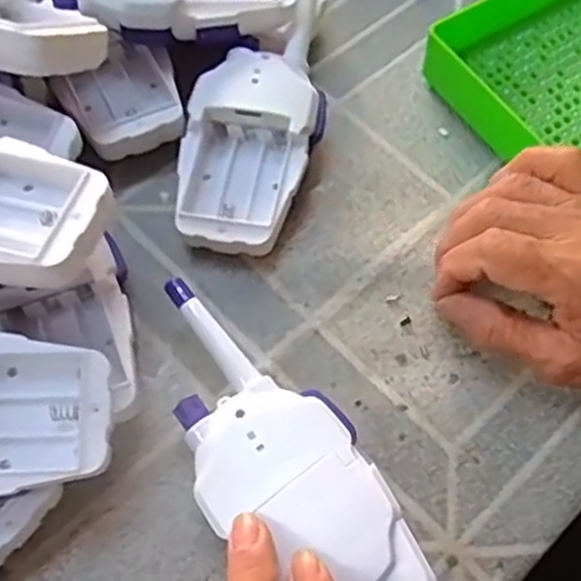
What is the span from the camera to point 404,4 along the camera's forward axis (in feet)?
1.43

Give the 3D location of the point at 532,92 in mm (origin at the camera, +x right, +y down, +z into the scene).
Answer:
(134, -110, 392)

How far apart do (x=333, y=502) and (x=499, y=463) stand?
3.46 inches

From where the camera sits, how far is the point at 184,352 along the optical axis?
1.076 ft

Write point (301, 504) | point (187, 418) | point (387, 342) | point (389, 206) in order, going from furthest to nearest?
point (389, 206) > point (387, 342) > point (187, 418) > point (301, 504)

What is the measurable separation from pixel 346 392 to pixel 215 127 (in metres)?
0.15

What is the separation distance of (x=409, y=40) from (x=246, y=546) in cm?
31.0

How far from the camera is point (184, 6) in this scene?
346 mm

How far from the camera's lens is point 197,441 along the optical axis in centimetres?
28.3

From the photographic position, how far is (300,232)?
356mm

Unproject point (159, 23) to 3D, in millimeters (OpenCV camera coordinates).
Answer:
(-64, -130, 350)

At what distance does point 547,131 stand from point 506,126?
37 mm

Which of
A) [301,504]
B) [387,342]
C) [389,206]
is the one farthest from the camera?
[389,206]

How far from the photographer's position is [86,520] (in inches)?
11.48

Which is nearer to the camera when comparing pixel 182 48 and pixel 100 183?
pixel 100 183

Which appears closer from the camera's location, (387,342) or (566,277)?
(566,277)

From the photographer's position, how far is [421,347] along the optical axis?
0.33 meters

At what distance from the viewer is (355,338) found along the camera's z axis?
0.33m

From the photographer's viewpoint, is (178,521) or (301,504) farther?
(178,521)

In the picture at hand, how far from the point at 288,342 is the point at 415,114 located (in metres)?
0.16

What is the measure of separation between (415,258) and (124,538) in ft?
0.62

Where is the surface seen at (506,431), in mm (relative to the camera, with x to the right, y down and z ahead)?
(98, 64, 313)

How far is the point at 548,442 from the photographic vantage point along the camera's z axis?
0.31 metres
